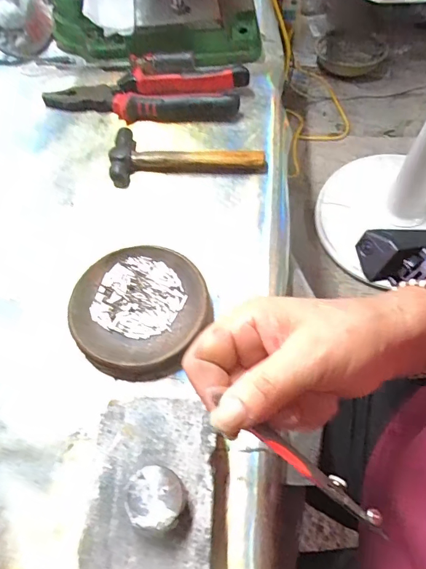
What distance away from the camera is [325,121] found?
1.234 meters

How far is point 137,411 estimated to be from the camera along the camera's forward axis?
1.005ft

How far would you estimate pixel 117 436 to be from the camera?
0.300m

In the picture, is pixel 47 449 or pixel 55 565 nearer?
pixel 55 565

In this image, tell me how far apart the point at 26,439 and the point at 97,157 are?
28.2cm

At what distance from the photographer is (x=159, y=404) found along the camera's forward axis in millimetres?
308

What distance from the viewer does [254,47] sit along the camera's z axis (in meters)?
0.559

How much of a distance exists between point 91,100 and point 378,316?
1.326 ft

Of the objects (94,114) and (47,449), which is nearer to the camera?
(47,449)

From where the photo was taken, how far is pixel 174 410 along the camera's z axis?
305 millimetres

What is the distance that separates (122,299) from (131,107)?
224 mm

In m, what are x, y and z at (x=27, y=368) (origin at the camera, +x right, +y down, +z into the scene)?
(-0.150, 0.068, 0.363)

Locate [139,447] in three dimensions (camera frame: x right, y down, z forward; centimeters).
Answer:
(-4.8, 10.7, 29.5)

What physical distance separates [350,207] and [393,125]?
0.378 meters

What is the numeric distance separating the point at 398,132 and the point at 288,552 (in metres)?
1.183

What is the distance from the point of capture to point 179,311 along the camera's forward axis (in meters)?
0.380

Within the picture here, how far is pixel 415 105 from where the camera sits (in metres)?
1.258

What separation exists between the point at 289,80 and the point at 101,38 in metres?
0.805

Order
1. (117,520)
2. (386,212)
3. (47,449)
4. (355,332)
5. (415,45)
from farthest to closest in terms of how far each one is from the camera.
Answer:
(415,45) > (386,212) > (47,449) > (117,520) > (355,332)

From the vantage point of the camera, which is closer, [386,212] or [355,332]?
[355,332]

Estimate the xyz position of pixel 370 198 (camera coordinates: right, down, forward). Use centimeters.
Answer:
(36.2, -19.7, 103.1)

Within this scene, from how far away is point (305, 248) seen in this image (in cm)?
102.6

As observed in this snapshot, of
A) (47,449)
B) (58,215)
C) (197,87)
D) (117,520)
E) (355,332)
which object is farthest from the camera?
(197,87)
